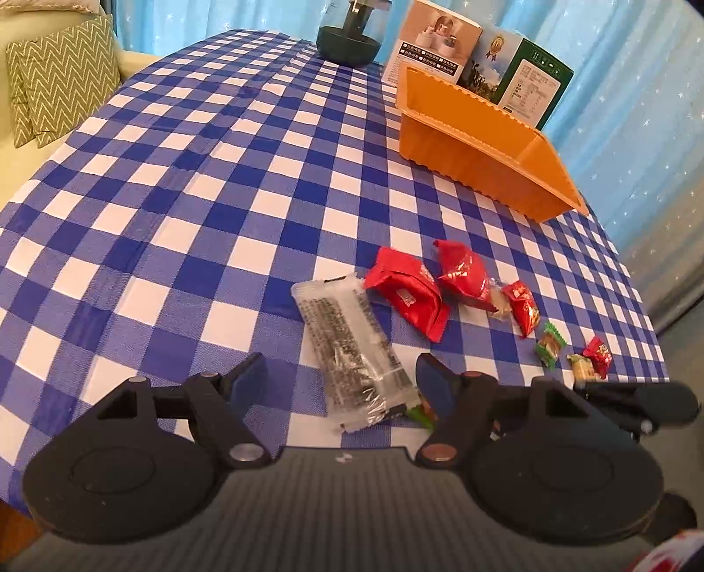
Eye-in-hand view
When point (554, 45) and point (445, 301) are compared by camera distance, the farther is point (554, 45).
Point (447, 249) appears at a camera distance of 249 millimeters.
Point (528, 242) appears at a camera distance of 335 millimeters.
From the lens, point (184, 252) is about 195 millimeters away.
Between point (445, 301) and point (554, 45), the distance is 802 millimeters.
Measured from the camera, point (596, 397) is 136 millimeters away.
